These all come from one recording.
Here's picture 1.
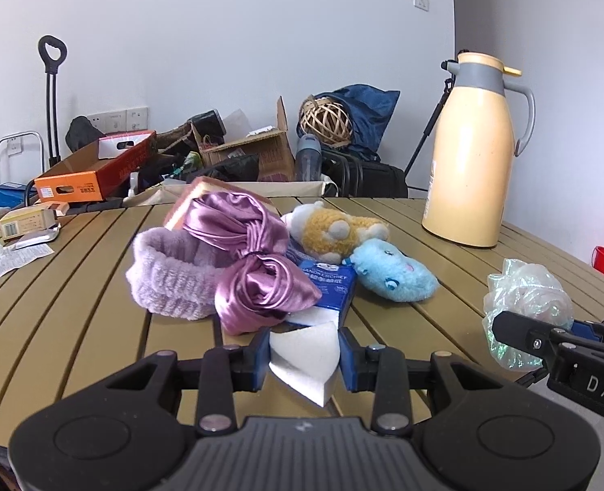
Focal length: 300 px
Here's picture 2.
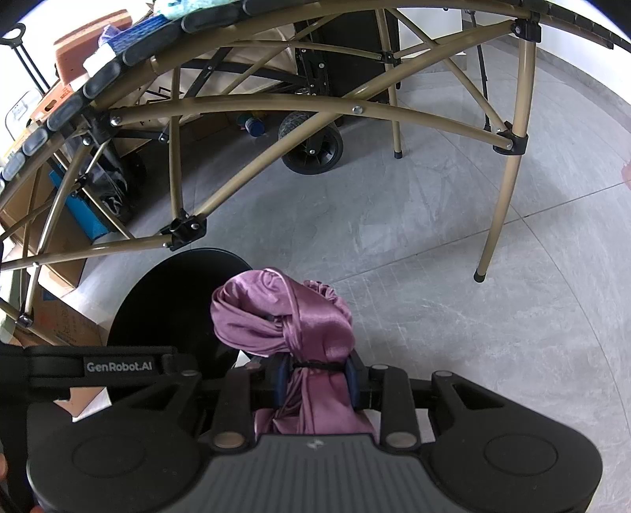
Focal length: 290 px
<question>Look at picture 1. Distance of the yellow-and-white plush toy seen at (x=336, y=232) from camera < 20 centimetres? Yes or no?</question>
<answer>No</answer>
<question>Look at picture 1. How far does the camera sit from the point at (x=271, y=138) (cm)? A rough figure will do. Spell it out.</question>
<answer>Seventy-seven centimetres</answer>
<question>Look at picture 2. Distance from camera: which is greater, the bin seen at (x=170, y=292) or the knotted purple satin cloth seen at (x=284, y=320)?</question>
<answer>The bin</answer>
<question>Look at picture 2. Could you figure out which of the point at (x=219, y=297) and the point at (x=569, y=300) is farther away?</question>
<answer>The point at (x=569, y=300)</answer>
